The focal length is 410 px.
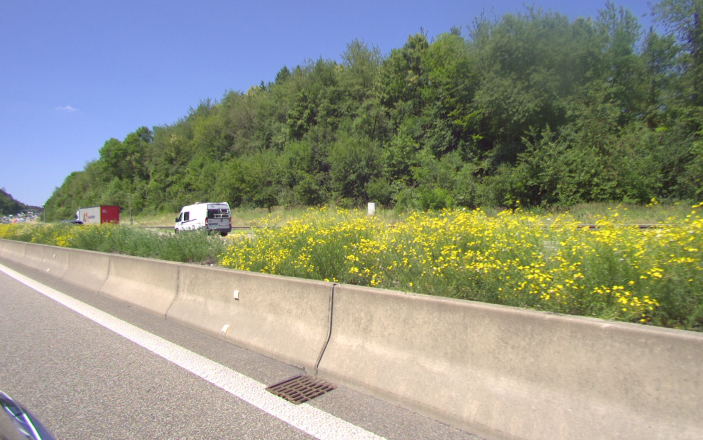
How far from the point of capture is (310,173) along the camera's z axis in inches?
1856

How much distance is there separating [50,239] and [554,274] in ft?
59.0

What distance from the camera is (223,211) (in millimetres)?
28274

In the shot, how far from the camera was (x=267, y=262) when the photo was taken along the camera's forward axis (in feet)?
17.4

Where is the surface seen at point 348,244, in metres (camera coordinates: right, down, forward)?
(-0.03, 0.29, 4.95)

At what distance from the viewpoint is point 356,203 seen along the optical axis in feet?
135

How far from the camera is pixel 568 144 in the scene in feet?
94.2

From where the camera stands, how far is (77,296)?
879 cm

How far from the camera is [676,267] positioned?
107 inches

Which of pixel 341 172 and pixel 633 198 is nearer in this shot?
pixel 633 198

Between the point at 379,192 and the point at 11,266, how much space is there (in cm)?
2646

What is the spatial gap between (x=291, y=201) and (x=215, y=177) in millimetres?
20932

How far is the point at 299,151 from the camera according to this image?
1977 inches

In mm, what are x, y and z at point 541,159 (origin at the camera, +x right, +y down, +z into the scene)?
(12821, -3935, 27713)

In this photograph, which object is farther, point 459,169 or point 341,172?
point 341,172

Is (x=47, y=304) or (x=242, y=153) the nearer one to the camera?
(x=47, y=304)

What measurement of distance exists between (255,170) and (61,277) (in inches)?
1535

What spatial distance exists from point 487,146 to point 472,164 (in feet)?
9.41

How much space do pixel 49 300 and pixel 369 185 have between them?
29.8 meters

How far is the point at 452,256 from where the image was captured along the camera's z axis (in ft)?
12.7

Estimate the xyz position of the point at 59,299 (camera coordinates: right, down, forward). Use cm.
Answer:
(-591, 157, 846)

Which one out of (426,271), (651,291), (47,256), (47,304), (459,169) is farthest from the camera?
(459,169)

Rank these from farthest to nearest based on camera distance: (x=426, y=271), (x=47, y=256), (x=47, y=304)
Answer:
(x=47, y=256)
(x=47, y=304)
(x=426, y=271)
